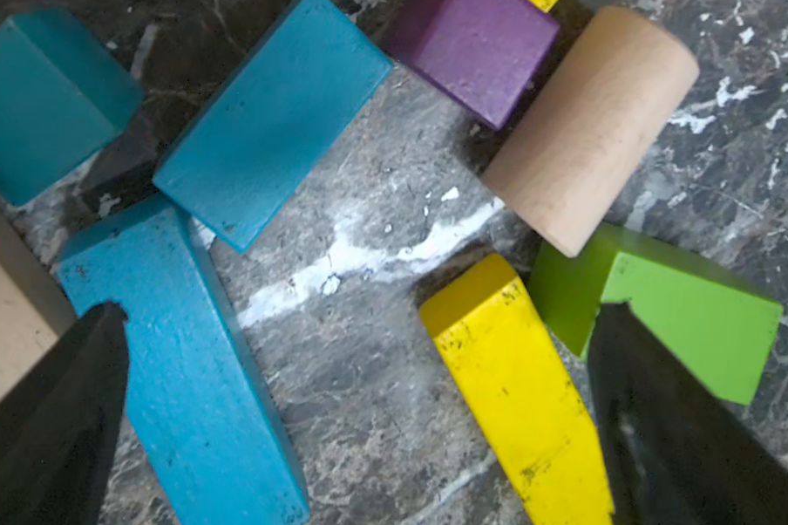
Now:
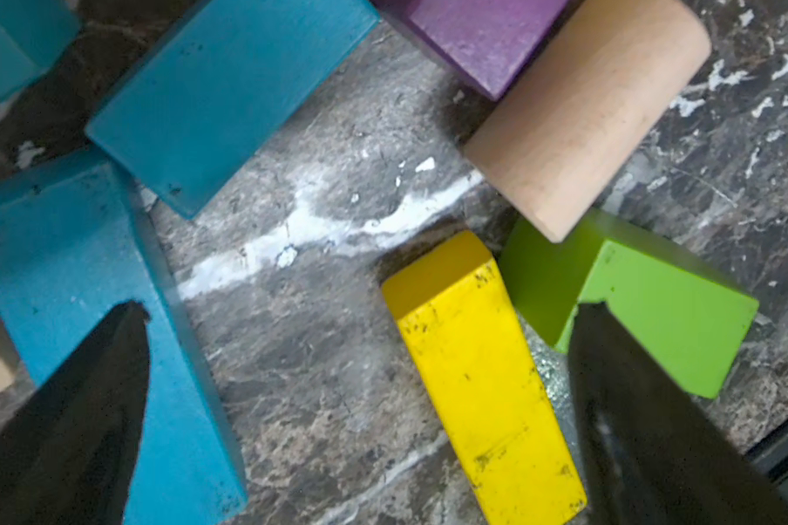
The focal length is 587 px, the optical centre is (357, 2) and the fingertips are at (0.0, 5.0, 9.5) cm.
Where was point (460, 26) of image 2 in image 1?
[460, 67]
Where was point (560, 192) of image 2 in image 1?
[567, 209]
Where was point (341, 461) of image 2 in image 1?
[396, 480]
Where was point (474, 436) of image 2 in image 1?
[518, 449]
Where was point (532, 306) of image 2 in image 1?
[560, 321]
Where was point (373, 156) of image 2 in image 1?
[401, 189]
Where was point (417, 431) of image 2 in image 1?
[466, 449]
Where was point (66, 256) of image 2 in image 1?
[142, 289]
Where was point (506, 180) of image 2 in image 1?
[519, 201]
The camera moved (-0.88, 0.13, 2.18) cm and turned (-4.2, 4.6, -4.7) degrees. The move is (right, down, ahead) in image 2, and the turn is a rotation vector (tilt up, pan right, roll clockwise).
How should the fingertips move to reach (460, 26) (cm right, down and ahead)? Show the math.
Same point in image 1: (460, 67)
Lens distortion: small
Corrected for the turn = (460, 67) rotated by (4.2, -4.6, 4.7) degrees = (408, 29)
Shift in x = 408 - 460 = -52 px
Pixels from centre = 408 - 357 = 51 px
Depth = (focal length · move right - pixels from centre · move ahead) / shift = (587 · (-0.88) - 51 · 2.18) / (-52) = (-516.56 - 111.18) / (-52) = -627.74 / (-52) = 12.1 cm
Right of the camera = (x - centre x) · depth / focal length = (460 - 357) · 12.1 / 587 = 2.1 cm
Down from the camera = (y - centre y) · depth / focal length = (26 - 2) · 12.1 / 587 = 0.5 cm
Offset = (right, down, depth) - fingertips = (2.1, 0.5, 12.1) - (0.0, 5.0, 9.5) = (2.1, -4.5, 2.6) cm
Would closing now pinch that exact spot? no
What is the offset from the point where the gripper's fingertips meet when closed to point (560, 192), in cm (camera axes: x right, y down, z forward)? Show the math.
Same point in image 1: (567, 209)
Lens distortion: small
Corrected for the turn = (567, 209) rotated by (4.2, -4.6, 4.7) degrees = (496, 171)
Shift in x = 496 - 560 = -64 px
Pixels from centre = 496 - 357 = 139 px
Depth = (focal length · move right - pixels from centre · move ahead) / shift = (587 · (-0.88) - 139 · 2.18) / (-64) = (-516.56 - 303.02) / (-64) = -819.58 / (-64) = 12.8 cm
Right of the camera ≈ 4.4 cm
Down from the camera ≈ 3.9 cm
Offset = (right, down, depth) - fingertips = (4.4, 3.9, 12.8) - (0.0, 5.0, 9.5) = (4.4, -1.1, 3.3) cm
Would closing now pinch that exact spot? no
